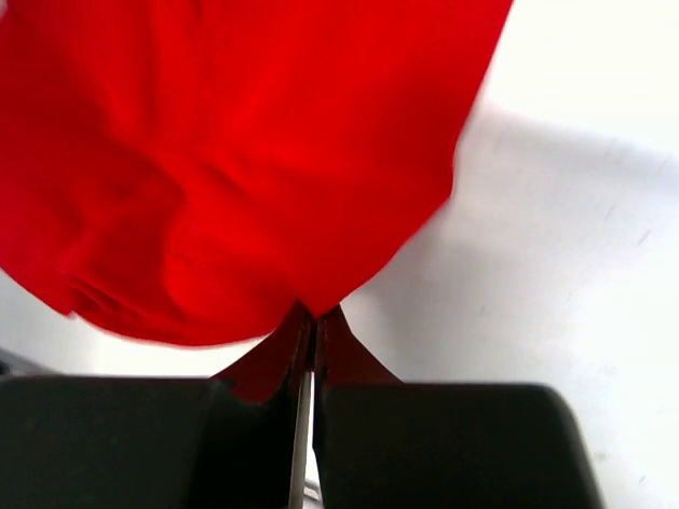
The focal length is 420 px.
[request] Distance of the surface at (315, 55) from the lens?
A: 32.8 centimetres B: 16.6 centimetres C: 8.4 centimetres D: 64.8 centimetres
[reply] B
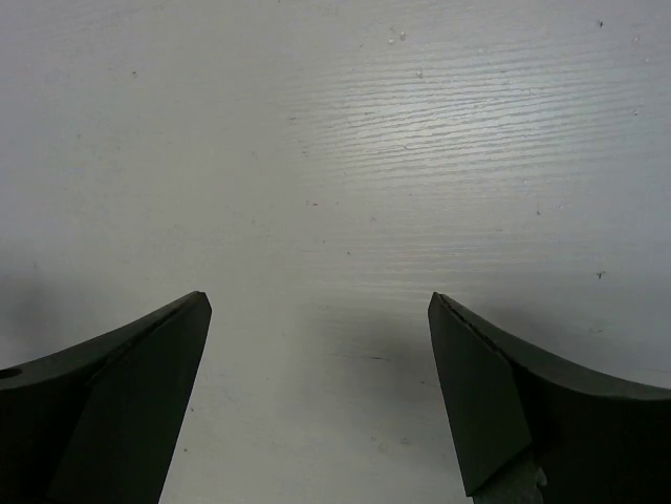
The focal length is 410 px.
[request] Distance of the surface at (255, 252) from the lens?
A: 26.3 centimetres B: 118.0 centimetres C: 55.7 centimetres
[reply] A
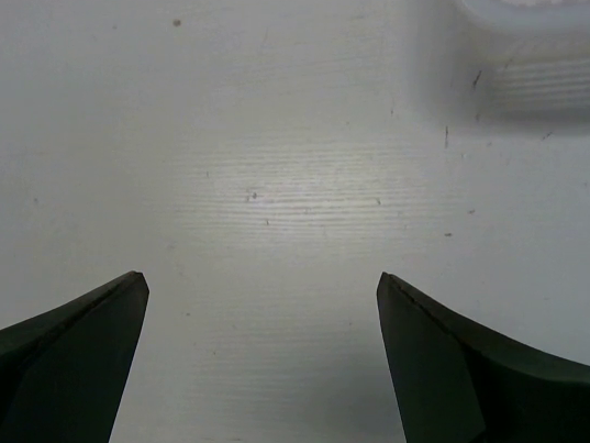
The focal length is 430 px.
[request] Distance of the surface at (203, 239) from the lens?
A: 66.6 centimetres B: 32.5 centimetres C: 136.6 centimetres
[reply] B
